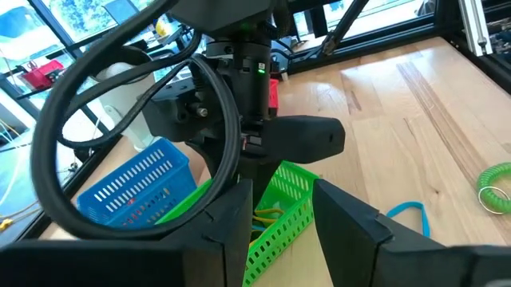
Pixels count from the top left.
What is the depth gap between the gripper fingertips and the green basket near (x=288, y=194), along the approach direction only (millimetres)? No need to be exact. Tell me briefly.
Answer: The green basket near (x=288, y=194) is 185 millimeters ahead.
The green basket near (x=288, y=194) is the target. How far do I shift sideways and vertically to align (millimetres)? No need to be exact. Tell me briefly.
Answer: I'd say 27 millimeters to the right and 110 millimeters down.
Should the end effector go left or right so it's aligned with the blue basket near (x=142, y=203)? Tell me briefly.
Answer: Left for the blue basket near (x=142, y=203).
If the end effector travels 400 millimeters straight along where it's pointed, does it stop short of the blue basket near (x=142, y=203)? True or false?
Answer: false
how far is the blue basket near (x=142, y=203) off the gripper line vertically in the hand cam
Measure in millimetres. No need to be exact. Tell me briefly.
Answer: 126 millimeters down.
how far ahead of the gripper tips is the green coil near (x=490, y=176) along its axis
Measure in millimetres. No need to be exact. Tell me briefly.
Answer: Approx. 125 millimeters.
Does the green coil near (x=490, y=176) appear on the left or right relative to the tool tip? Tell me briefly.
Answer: Right, that's it.
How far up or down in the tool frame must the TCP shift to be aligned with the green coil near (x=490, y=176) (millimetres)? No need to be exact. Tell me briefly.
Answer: The gripper should go 56 millimeters down.
